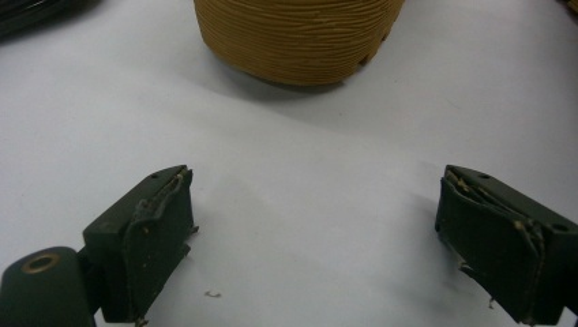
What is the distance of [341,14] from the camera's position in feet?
0.32

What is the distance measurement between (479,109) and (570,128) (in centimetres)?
3.6

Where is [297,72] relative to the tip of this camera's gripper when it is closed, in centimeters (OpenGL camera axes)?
(-0.5, 4.1, -0.2)

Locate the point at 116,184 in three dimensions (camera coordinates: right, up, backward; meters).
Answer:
(-0.063, -0.008, -0.109)

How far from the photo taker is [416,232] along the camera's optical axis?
0.10 meters

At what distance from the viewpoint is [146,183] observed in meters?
0.07

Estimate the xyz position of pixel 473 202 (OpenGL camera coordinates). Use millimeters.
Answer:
(45, -9, -71)

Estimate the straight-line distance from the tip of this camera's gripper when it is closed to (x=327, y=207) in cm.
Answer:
1.3

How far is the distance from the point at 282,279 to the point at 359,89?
0.09 m

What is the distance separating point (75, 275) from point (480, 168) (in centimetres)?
12.8

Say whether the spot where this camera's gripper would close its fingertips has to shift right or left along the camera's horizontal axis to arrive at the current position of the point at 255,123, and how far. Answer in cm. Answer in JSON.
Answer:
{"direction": "left", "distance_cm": 2.2}

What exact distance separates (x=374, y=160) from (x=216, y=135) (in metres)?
0.06

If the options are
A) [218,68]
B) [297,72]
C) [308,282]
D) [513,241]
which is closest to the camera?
[513,241]

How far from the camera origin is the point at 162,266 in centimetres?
7.0

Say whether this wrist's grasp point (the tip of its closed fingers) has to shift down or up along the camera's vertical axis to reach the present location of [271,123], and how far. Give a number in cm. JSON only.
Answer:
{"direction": "up", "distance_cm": 2.3}

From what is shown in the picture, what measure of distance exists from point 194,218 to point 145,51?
0.09 metres

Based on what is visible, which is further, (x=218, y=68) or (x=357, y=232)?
(x=218, y=68)

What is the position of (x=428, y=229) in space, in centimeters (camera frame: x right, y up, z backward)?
(4.8, -2.3, -10.1)

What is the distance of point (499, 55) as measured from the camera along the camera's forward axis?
0.465 ft

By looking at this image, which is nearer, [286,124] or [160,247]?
[160,247]

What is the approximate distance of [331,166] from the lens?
0.11 metres

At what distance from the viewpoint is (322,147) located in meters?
0.12

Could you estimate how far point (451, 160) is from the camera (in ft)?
0.38

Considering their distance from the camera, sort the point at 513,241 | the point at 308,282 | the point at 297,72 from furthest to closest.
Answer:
the point at 297,72 → the point at 308,282 → the point at 513,241

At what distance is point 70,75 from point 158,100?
0.05 metres

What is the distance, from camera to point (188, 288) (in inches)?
3.63
